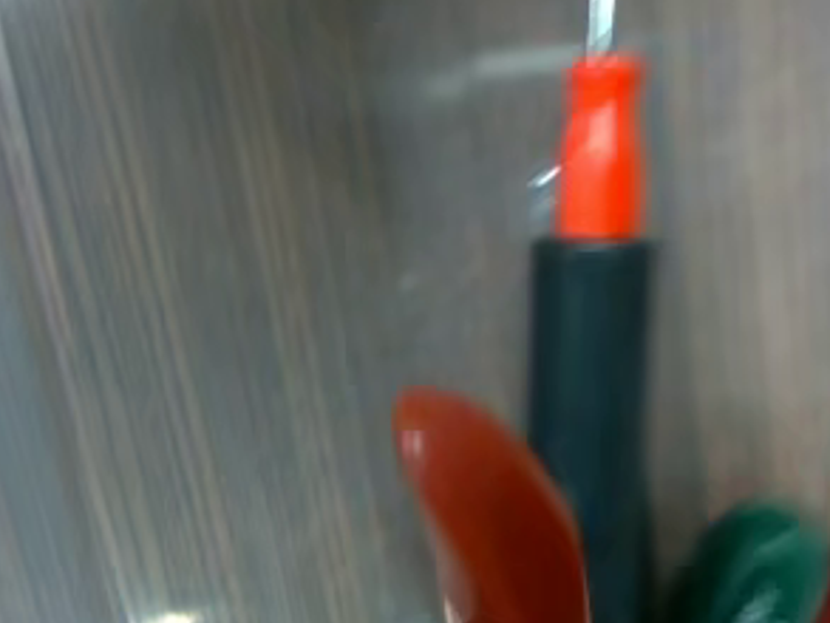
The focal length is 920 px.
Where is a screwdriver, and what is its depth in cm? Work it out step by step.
Location: (593, 256)
Edge pixels: (535, 247), (654, 248)
Size in pixels = √((654 − 535)² + (248 − 247)²) = 119 px
Actual size ≈ 1.7 cm
Depth = focal length × actual size / size in pixels = 920 × 1.7 / 119 = 13.1 cm
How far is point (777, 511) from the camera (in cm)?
14.7
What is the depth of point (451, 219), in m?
0.139
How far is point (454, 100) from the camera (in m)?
0.135
